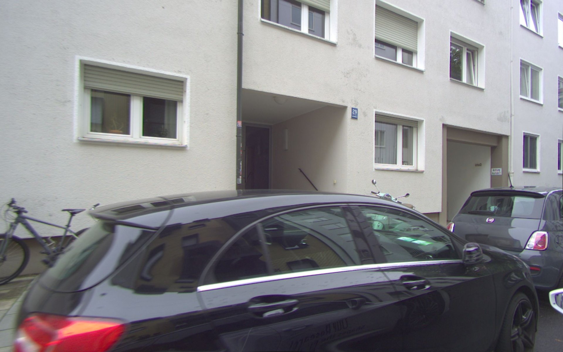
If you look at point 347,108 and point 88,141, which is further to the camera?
point 347,108

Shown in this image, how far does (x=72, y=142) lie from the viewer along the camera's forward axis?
172 inches

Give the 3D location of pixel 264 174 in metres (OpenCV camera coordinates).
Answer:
(-0.74, -0.12, 10.98)

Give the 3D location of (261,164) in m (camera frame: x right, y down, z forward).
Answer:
(-0.87, -0.51, 11.15)

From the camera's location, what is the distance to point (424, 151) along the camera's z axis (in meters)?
8.44

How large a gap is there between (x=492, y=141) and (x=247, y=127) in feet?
30.4

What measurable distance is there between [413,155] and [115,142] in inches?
300

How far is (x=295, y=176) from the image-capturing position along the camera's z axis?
29.4 feet

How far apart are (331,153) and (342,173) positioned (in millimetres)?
629

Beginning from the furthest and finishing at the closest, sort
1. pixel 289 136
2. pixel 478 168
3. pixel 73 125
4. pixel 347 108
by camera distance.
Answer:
pixel 478 168 > pixel 289 136 > pixel 347 108 > pixel 73 125

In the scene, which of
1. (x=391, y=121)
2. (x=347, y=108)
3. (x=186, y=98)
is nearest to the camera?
(x=186, y=98)

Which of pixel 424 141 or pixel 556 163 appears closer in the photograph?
pixel 424 141

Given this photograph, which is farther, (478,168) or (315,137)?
(478,168)

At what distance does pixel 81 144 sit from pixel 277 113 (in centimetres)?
564

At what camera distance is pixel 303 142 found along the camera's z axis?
28.0 ft

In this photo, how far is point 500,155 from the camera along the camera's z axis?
35.2 ft

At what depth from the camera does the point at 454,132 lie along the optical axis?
9.62 metres

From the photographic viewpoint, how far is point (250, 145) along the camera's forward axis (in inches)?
484

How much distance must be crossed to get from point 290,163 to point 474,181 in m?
7.76

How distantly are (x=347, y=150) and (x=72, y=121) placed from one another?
542cm

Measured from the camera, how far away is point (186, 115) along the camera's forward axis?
203 inches

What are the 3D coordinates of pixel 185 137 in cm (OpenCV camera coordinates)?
(-176, -70, 520)

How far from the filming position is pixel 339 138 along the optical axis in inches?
279
